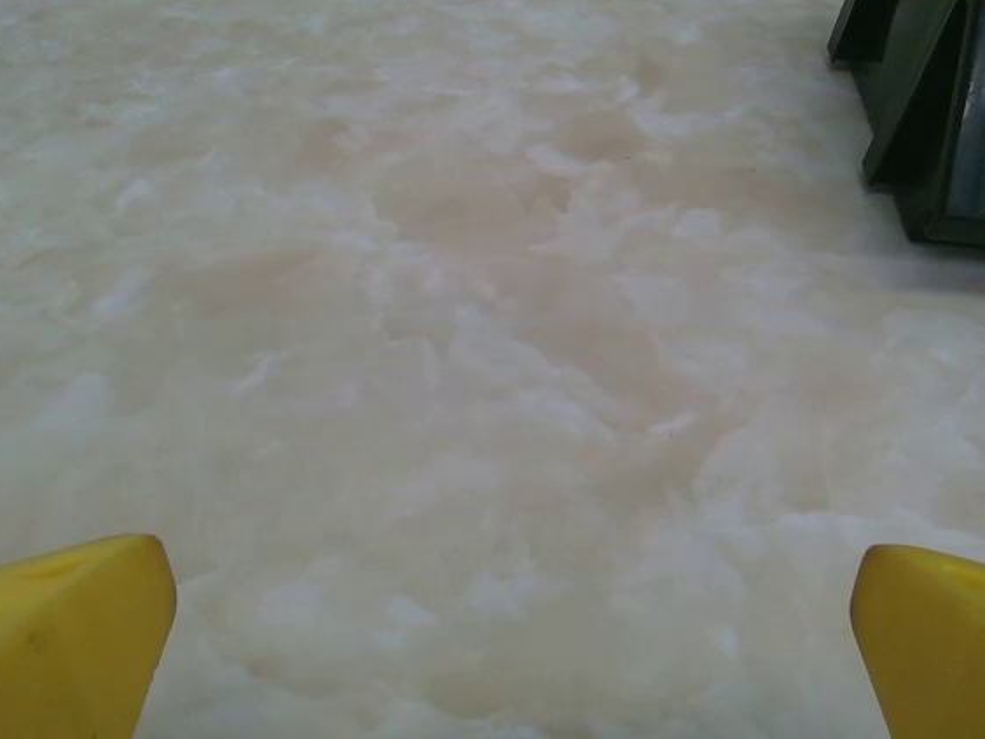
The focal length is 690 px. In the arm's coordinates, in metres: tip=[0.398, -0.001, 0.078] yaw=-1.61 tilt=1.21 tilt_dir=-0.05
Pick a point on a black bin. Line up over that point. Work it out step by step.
Black bin: pixel (956, 35)
Spot straight below the gripper: (502, 708)
Offset right in the image ≈ 0.133 m
Offset up in the image ≈ 0.163 m
Image right, in the arm's axes = (cos(yaw), sin(yaw)) = (cos(-1.61), sin(-1.61)) = (-0.039, -0.999)
Image up, in the arm's axes = (-sin(yaw), cos(yaw)) = (0.999, -0.039)
Move = offset right × image right + offset up × image up = 0.133 × (-0.039, -0.999) + 0.163 × (0.999, -0.039) = (0.158, -0.139) m
Goal = tip + move = (0.398, -0.001) + (0.158, -0.139) = (0.556, -0.140) m
Length of the move = √(0.158² + (-0.139)²) = 0.210 m
Lined up before moving (within 0.02 m)? 0.210 ≥ 0.02, so no
